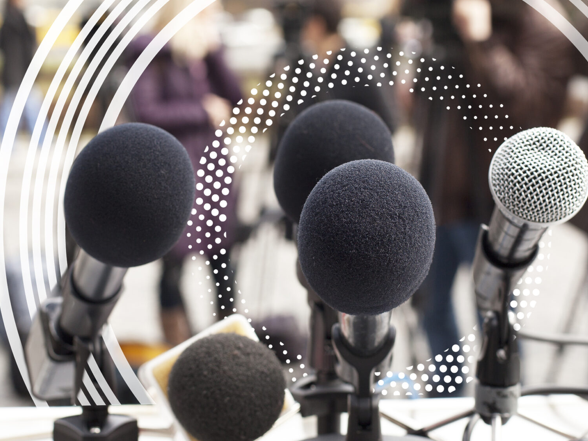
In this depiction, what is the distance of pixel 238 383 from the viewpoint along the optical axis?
0.74m

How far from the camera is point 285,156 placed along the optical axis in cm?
78

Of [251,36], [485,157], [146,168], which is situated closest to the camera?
[146,168]

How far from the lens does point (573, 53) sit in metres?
1.21

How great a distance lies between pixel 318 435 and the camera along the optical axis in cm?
86

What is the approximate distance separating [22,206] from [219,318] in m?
0.21

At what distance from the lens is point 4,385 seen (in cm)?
274

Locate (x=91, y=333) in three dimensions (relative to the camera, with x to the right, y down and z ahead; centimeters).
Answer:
(-17, 10, 77)

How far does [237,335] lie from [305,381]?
5.0 inches

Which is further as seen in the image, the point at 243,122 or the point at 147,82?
the point at 147,82

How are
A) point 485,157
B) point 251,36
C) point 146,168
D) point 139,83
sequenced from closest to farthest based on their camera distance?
point 146,168 → point 485,157 → point 139,83 → point 251,36

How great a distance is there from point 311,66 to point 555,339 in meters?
0.43

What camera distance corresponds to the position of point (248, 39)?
272cm

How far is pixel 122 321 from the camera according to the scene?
2848mm

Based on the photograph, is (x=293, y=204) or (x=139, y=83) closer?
(x=293, y=204)

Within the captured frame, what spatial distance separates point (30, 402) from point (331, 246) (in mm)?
1855

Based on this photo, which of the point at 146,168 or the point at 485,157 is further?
the point at 485,157

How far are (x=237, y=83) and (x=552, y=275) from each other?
1.01 meters

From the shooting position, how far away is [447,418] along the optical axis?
943 millimetres

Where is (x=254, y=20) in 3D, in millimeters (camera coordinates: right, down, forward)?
(-149, -763, 3456)

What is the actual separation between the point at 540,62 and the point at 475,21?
25 cm

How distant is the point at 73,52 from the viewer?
890 millimetres

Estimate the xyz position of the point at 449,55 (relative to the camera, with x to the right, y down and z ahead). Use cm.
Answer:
(21, -22, 121)
